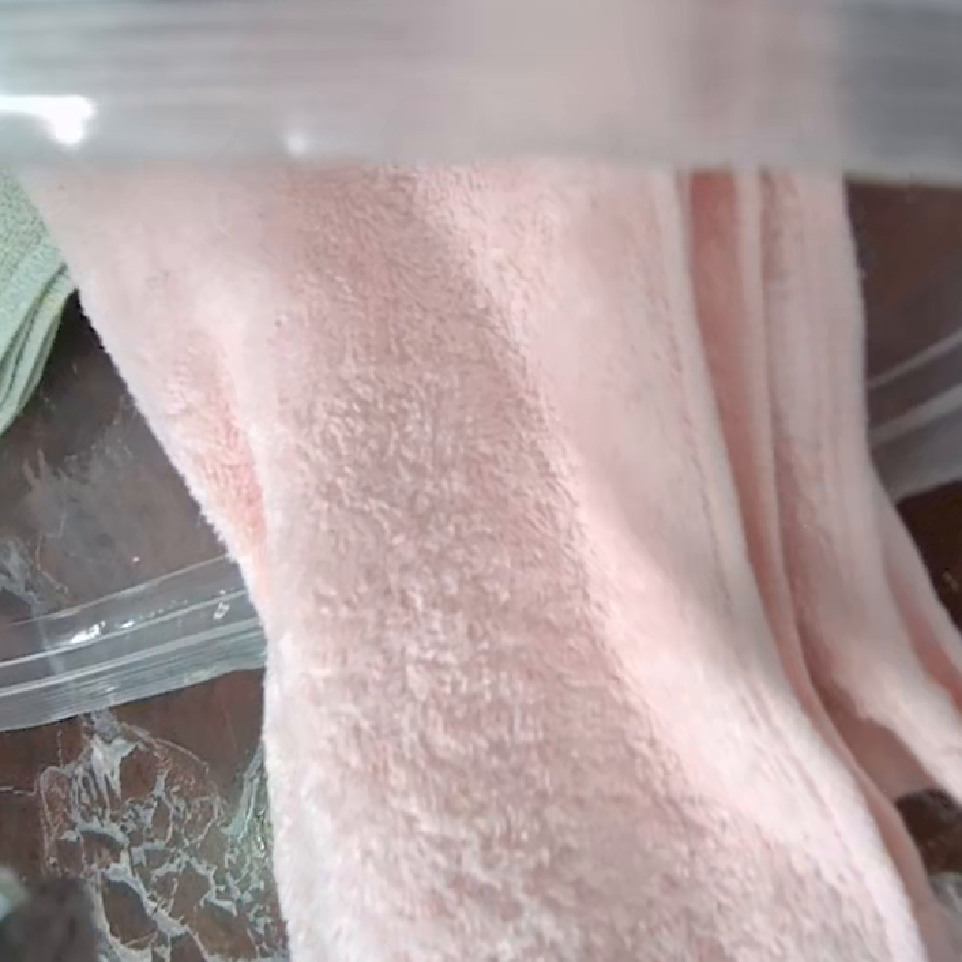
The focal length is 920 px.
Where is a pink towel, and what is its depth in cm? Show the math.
Position in the image: (502, 391)
Edges: (265, 750), (904, 533)
Span in pixels = √((904 - 265)² + (750 - 533)²) = 675 px
Real span ≈ 10.5 cm
Distance from the camera = focal length × real span / span in pixels = 920 × 10.5 / 675 = 14.3 cm
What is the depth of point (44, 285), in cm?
22.9
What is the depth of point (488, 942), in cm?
13.6
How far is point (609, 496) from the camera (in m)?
0.14
